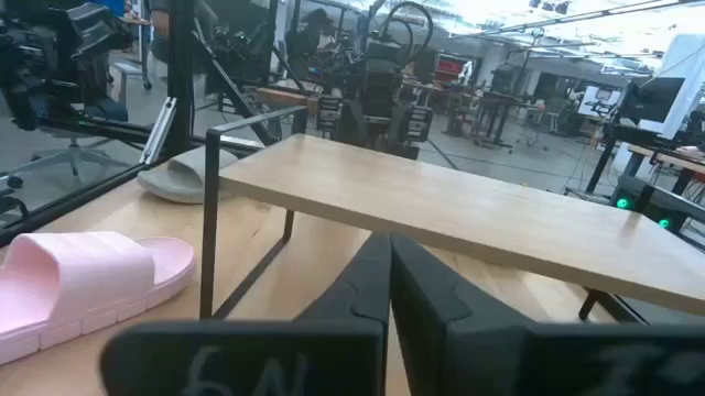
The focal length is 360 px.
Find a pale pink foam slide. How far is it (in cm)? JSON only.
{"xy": [84, 279], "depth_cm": 26.9}
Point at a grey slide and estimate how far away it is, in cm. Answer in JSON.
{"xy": [177, 183], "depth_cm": 53.1}
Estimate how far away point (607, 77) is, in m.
3.72
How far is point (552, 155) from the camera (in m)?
4.05
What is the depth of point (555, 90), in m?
3.87
